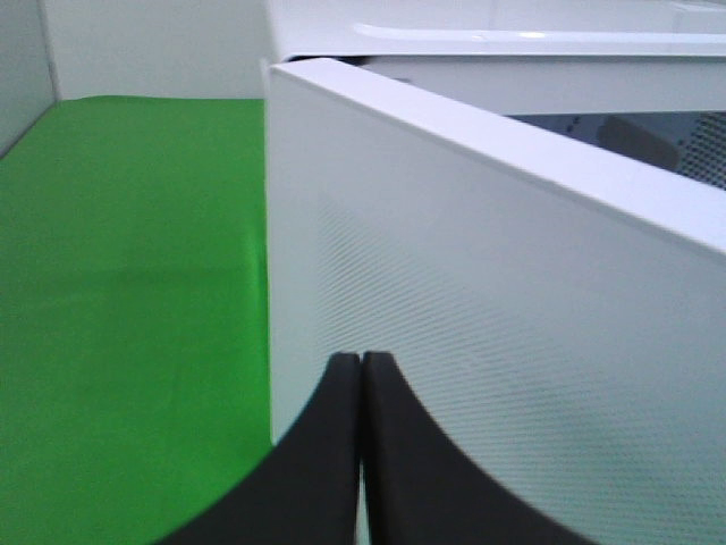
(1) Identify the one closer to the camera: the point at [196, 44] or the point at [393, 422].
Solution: the point at [393, 422]
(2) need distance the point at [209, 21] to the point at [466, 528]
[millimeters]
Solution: 1100 millimeters
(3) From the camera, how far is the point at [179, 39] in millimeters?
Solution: 1039 millimeters
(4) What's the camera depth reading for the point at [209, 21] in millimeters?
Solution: 1026 millimeters
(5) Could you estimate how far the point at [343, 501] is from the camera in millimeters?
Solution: 68 millimeters
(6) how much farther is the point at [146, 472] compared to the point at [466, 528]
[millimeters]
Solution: 328 millimeters
